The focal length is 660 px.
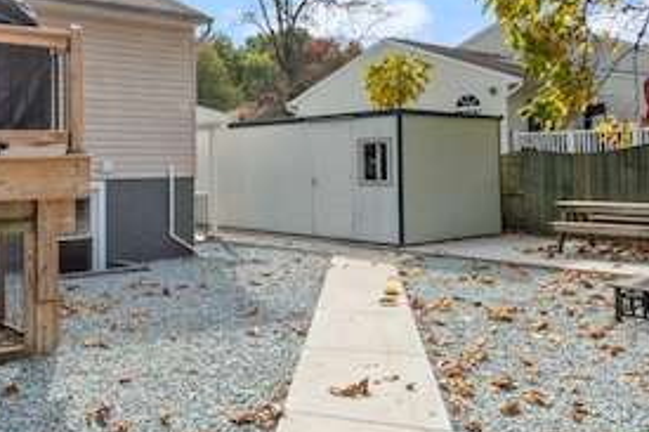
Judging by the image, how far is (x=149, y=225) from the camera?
10.1 meters

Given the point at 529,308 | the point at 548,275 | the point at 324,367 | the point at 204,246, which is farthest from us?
the point at 204,246

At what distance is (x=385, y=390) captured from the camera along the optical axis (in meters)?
4.68

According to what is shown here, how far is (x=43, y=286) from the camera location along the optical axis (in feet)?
15.6

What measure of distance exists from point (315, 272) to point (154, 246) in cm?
261

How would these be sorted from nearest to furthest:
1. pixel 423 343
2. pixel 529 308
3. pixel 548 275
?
1. pixel 423 343
2. pixel 529 308
3. pixel 548 275

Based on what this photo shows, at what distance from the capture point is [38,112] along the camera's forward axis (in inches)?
188

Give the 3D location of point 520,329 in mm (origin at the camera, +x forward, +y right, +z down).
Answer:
(6706, 1657, 1000)

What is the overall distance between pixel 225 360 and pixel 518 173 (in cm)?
1115

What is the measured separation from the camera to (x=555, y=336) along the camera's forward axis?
6.52 m

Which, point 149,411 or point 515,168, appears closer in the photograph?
point 149,411

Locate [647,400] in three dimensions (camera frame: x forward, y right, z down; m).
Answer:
(4.93, 1.94, 1.14)

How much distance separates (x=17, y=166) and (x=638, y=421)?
13.9 ft

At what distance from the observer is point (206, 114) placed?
481 inches

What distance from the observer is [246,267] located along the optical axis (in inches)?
381

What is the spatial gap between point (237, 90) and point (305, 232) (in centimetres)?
2233

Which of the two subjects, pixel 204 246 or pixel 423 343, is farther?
pixel 204 246

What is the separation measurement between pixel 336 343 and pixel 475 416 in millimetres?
1601

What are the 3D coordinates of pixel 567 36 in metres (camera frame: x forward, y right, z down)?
(7.01, 2.22, -1.76)

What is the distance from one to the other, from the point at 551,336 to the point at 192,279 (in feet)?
13.7

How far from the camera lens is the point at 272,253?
1133 cm

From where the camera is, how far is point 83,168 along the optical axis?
481cm

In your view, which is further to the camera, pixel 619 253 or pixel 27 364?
pixel 619 253
